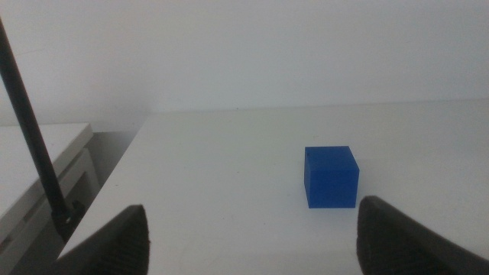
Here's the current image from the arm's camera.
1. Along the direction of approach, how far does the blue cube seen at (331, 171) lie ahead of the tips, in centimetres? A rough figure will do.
The blue cube seen at (331, 171): 23 cm.
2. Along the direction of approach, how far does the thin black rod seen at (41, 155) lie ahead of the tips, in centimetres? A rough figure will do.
The thin black rod seen at (41, 155): 30 cm.
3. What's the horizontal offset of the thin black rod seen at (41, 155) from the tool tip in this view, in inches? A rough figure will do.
About 10 in to the left, I think.
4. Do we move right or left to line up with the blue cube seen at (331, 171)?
Right.
